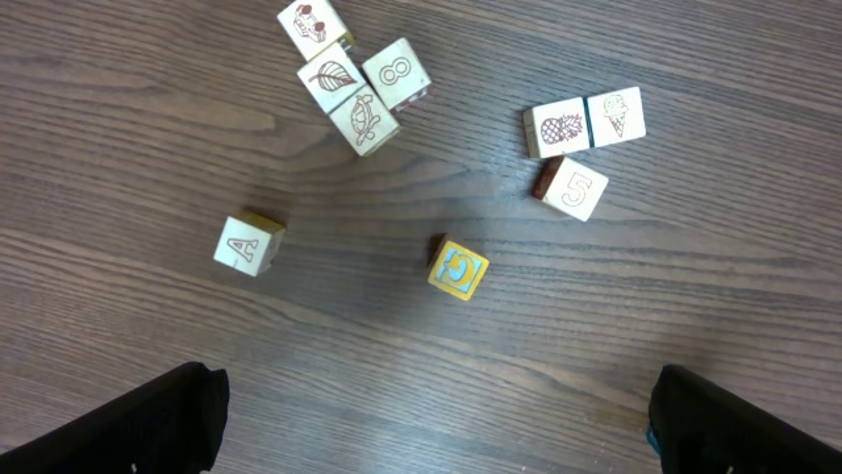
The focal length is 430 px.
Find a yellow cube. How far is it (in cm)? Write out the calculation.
Location: (461, 265)
Endpoints: (435, 257), (478, 282)
Size in pixels = √((478 - 435)² + (282 - 257)²) = 50 px
Actual size ≈ 3.1 cm
Depth = focal length · actual size / size in pixels = 430 · 3.1 / 50 = 26.7 cm
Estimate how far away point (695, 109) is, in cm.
27.4
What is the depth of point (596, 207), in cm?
28.7
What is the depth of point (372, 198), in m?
0.290
